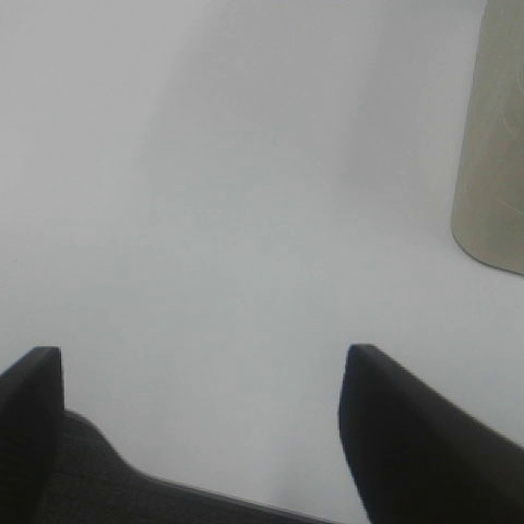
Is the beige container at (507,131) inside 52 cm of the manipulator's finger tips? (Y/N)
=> Y
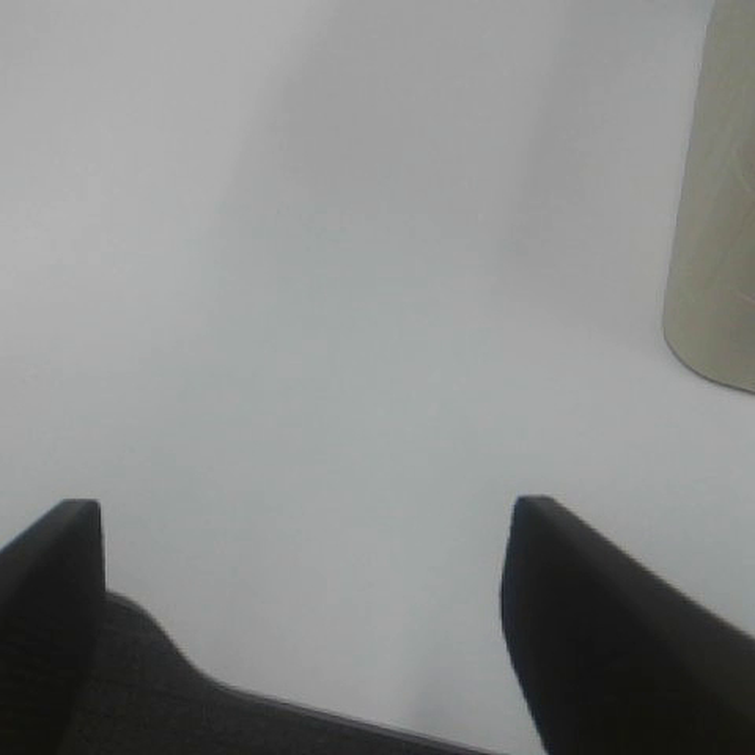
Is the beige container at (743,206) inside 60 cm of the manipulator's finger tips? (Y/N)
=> Y
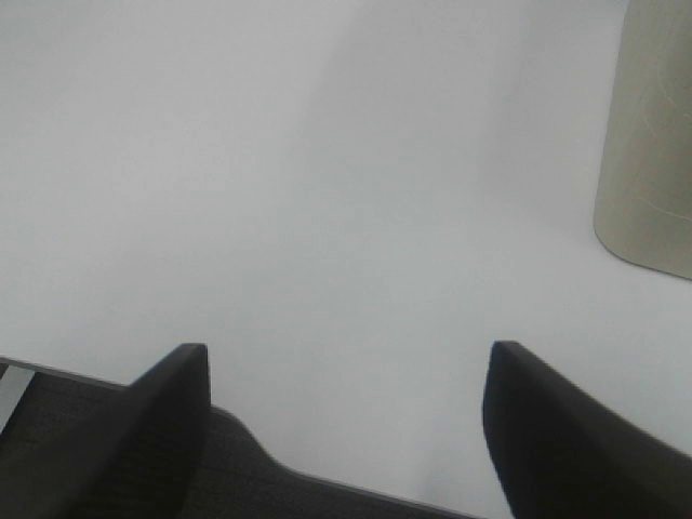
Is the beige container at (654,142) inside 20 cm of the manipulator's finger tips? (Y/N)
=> N
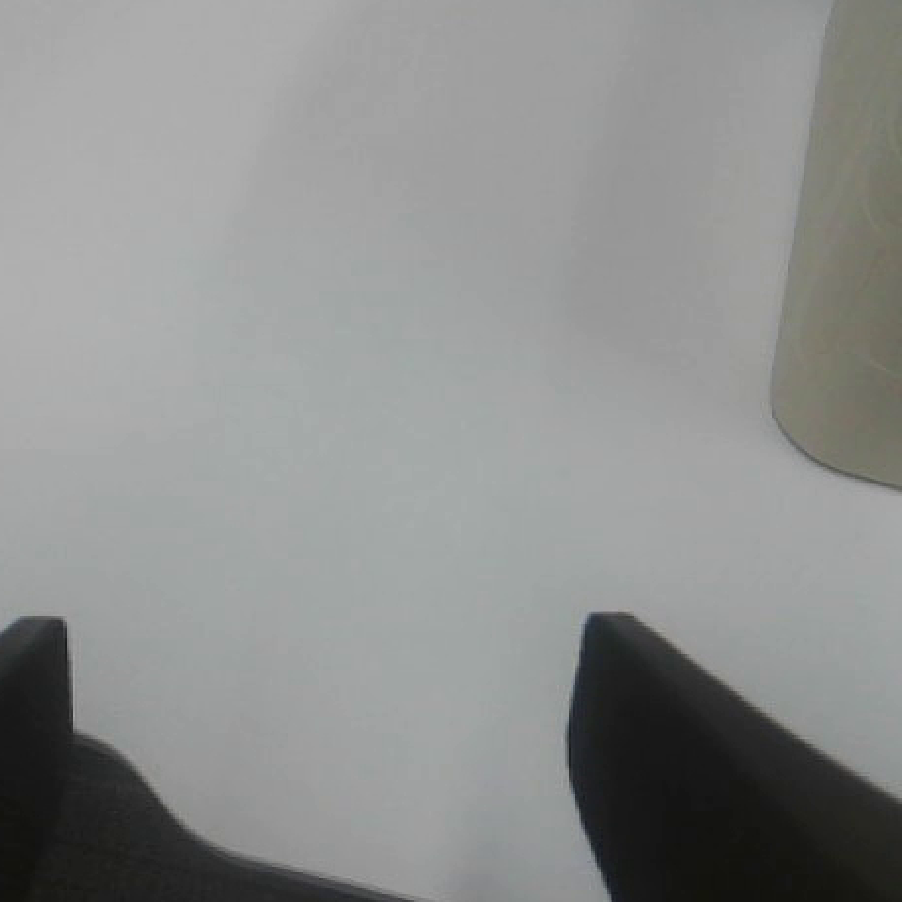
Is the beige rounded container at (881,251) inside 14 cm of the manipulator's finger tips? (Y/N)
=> N
